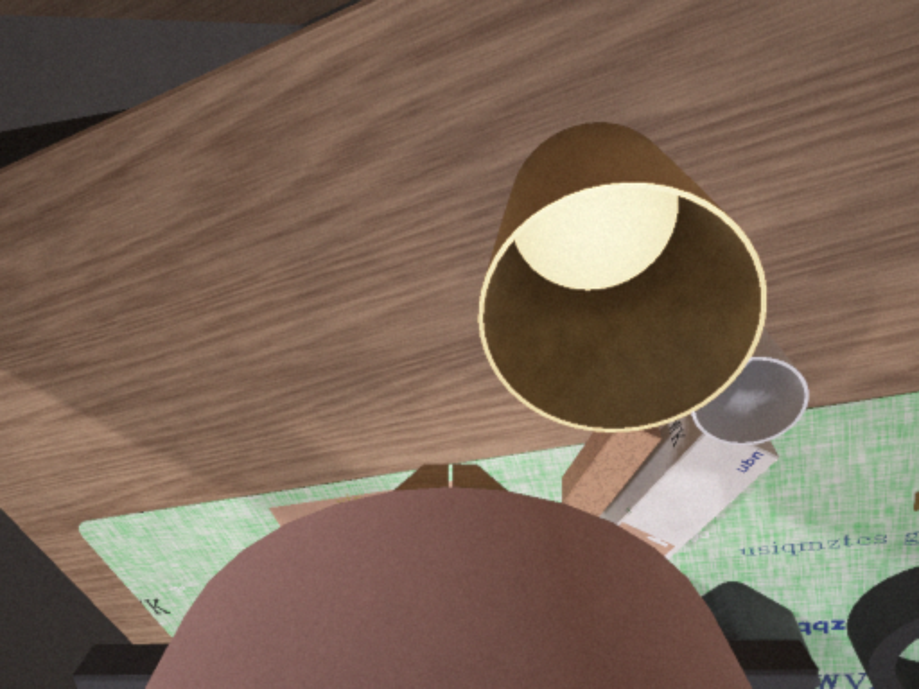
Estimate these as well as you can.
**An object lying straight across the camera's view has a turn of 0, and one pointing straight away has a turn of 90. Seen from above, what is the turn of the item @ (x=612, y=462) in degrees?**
68

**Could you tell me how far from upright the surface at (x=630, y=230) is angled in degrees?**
90

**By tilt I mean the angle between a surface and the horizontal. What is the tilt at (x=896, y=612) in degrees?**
90

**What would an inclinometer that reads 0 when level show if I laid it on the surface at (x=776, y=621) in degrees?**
90

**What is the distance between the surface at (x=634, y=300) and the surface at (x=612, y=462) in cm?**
8.4

